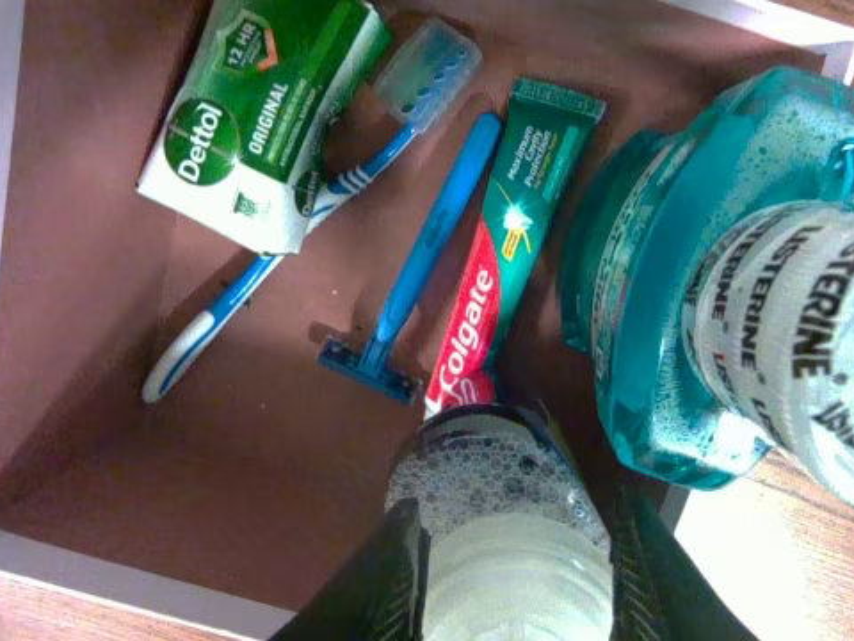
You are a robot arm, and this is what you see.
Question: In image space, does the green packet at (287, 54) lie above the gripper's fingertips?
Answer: Yes

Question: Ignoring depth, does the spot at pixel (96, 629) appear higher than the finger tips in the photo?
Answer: No

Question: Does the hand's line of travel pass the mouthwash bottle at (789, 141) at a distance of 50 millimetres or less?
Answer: No

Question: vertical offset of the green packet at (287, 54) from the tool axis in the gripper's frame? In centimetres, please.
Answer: up 7.2

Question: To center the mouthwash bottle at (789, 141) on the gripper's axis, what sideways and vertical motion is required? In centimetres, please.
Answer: right 4.8, then up 5.9

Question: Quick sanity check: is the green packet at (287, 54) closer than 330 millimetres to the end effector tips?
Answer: Yes

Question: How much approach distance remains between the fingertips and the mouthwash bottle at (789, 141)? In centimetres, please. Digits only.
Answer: 2.5

